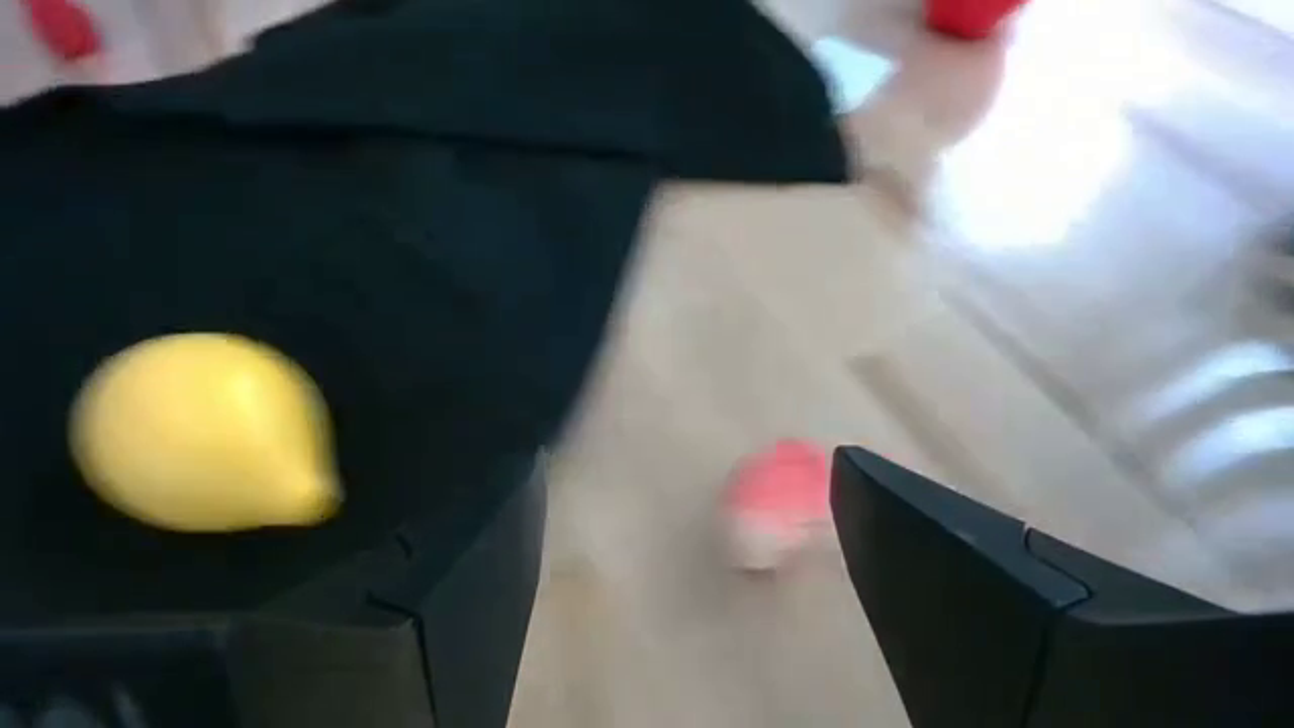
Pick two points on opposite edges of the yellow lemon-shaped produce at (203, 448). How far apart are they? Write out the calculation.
Physical size ≈ 4.4 cm
Opposite edges: (195, 335), (210, 530)
Size in pixels = √((210 - 195)² + (530 - 335)²) = 196 px
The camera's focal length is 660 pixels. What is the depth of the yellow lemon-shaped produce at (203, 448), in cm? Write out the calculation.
Depth = focal length × physical size / size in pixels = 660 × 4.4 / 196 = 14.8 cm
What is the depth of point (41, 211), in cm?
18.7
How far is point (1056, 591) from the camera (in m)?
0.06
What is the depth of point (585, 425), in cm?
17.7
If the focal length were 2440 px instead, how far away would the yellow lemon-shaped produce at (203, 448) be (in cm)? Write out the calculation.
Depth = focal length × physical size / size in pixels = 2440 × 4.4 / 196 = 54.8 cm
